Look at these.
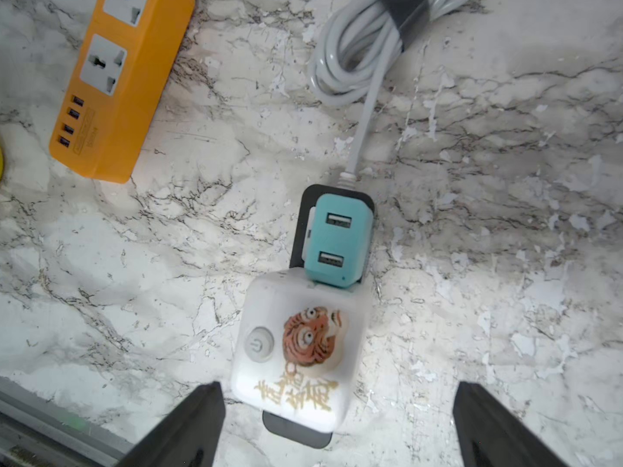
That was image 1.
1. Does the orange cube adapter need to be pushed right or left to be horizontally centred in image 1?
Right.
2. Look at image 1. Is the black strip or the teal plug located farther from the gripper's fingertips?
The black strip.
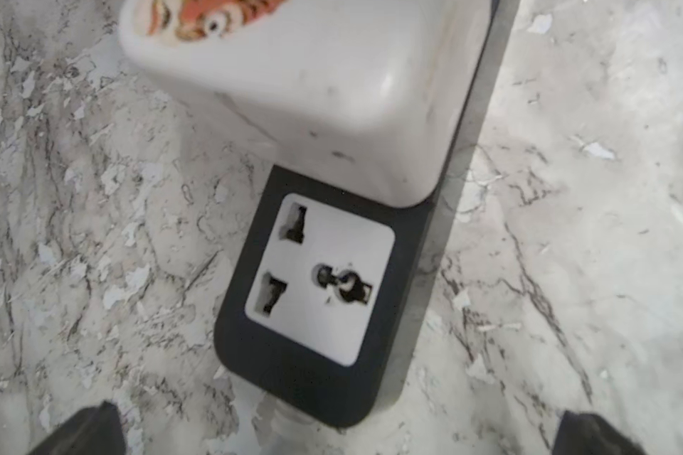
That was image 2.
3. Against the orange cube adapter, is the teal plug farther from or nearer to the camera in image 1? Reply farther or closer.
Closer.
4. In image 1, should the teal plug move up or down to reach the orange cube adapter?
Up.
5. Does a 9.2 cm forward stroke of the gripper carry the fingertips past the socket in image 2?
Yep.
